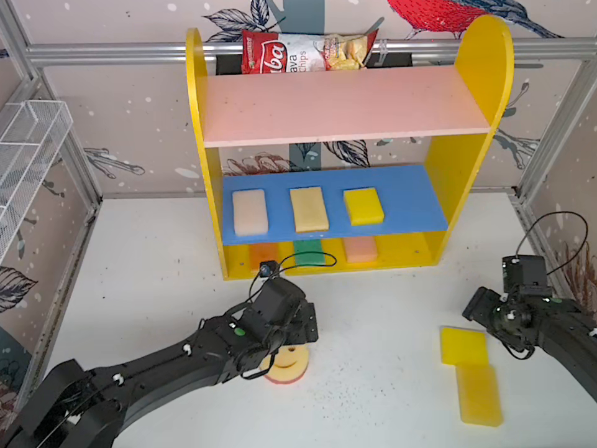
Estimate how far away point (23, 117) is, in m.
0.908
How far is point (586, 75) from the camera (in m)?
0.987
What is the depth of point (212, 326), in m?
0.622
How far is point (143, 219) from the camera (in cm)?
120.3
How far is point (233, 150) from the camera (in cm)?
118.0
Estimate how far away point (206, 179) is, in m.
0.810
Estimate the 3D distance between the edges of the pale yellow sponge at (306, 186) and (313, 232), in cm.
11.2
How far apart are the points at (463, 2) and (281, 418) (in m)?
0.894
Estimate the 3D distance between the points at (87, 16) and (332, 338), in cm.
83.3
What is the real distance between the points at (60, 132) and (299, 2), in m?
0.560
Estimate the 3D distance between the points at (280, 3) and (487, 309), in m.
0.714
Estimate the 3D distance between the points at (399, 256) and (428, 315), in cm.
14.9
